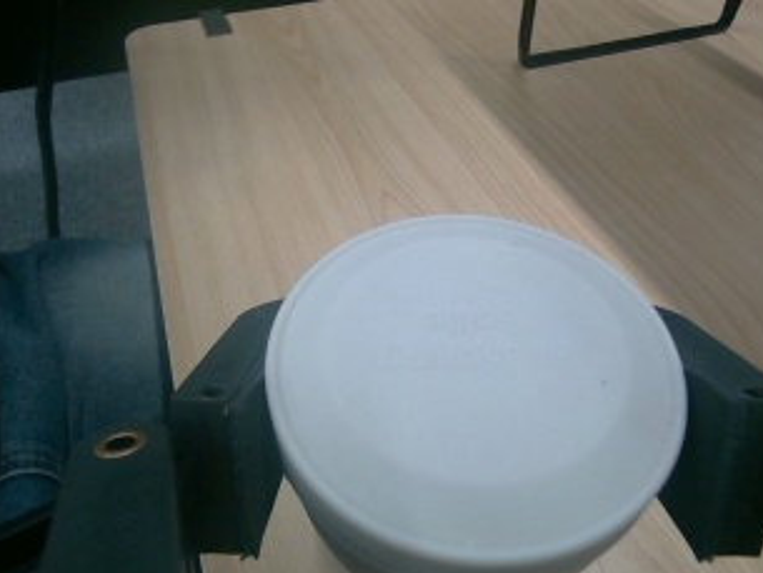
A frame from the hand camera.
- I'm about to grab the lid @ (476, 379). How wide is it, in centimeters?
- about 6.3 centimeters
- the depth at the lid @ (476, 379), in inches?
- about 3.3 inches
